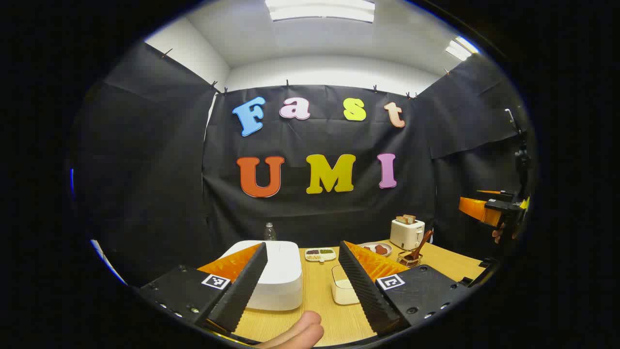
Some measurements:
Measured from the camera, the spot at pixel (441,173) is 79 centimeters away.
From where the picture was taken, the spot at pixel (271,235) is about 66 centimeters away.
The spot at pixel (384,140) has a depth from the camera of 99 centimeters.
